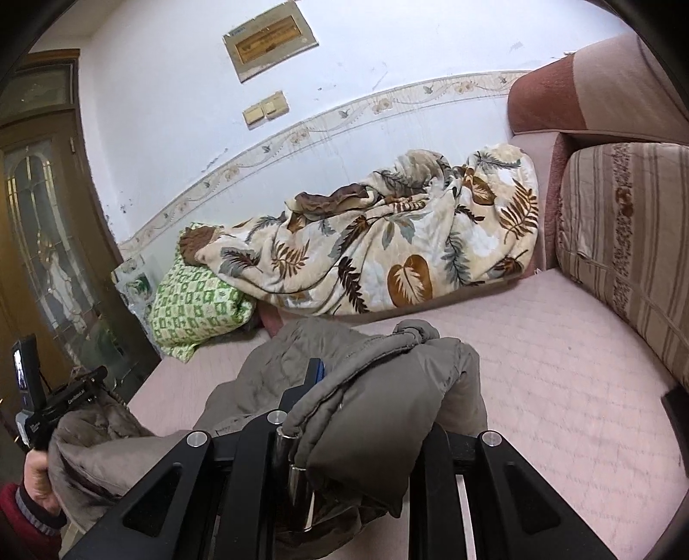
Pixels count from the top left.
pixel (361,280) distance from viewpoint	63.9 cm
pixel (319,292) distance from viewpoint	65.9 cm
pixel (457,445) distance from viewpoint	6.9 cm
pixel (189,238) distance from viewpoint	85.3 cm
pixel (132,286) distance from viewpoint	96.5 cm
